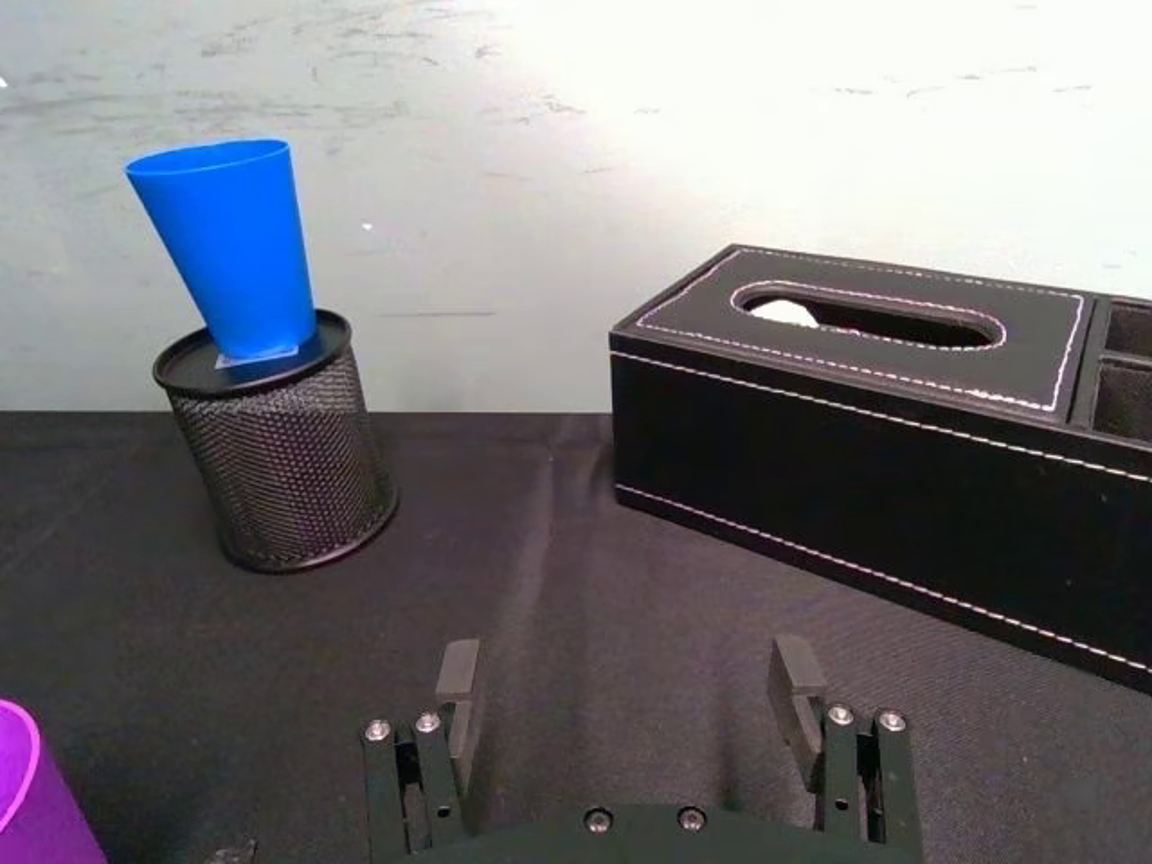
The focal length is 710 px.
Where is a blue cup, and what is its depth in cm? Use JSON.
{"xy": [222, 207], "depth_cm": 27.0}
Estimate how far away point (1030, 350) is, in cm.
27.3
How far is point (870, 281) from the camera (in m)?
0.338
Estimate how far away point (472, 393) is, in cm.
74.8
